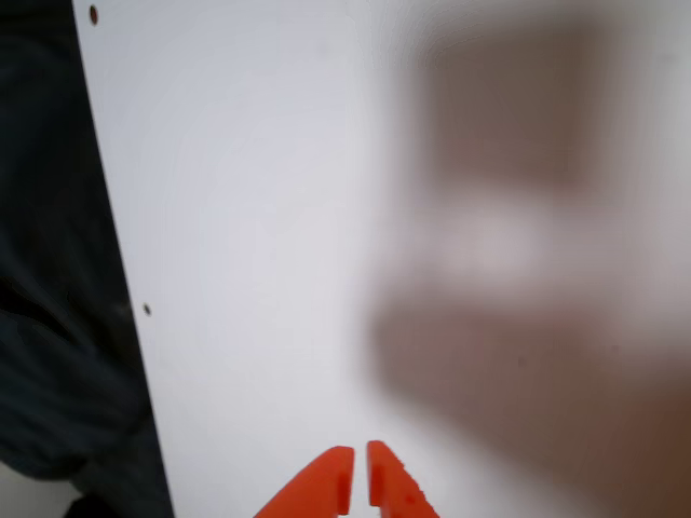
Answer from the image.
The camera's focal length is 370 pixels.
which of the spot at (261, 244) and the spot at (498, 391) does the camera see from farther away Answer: spot at (261, 244)
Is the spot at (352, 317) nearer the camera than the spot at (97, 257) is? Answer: yes
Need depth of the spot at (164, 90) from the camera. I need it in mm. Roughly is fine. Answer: 176
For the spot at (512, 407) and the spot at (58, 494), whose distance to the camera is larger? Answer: spot at (58, 494)
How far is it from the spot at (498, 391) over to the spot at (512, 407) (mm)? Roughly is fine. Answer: 7
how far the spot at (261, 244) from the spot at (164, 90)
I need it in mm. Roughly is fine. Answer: 86
